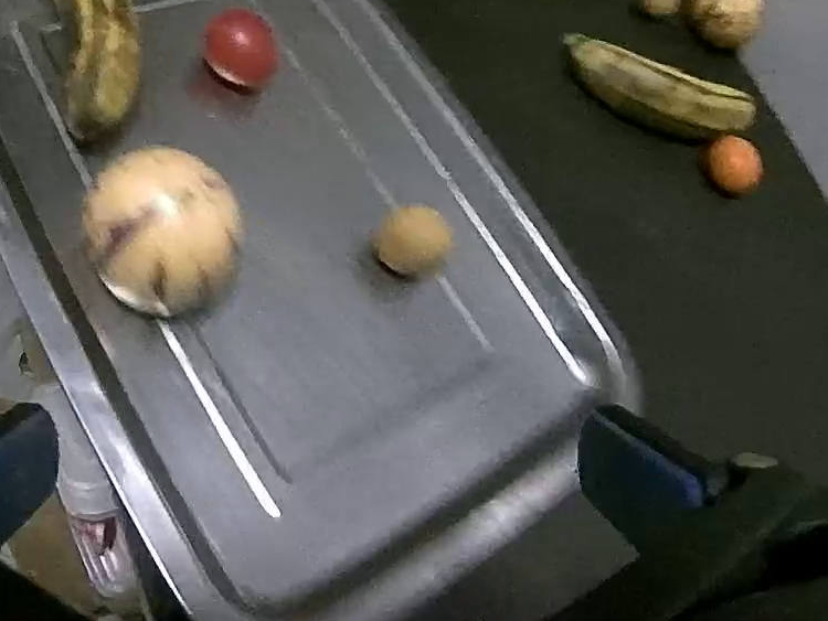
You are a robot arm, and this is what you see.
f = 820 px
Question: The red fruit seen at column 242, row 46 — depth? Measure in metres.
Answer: 0.327 meters

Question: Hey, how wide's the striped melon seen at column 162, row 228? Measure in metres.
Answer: 0.053 meters

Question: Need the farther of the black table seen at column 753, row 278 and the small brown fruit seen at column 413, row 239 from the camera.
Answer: the black table

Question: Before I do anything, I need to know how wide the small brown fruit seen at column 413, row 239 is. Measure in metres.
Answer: 0.028 meters

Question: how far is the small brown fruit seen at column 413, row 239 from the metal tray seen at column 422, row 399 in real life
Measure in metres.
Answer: 0.060 meters

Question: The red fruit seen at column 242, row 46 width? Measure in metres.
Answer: 0.030 meters

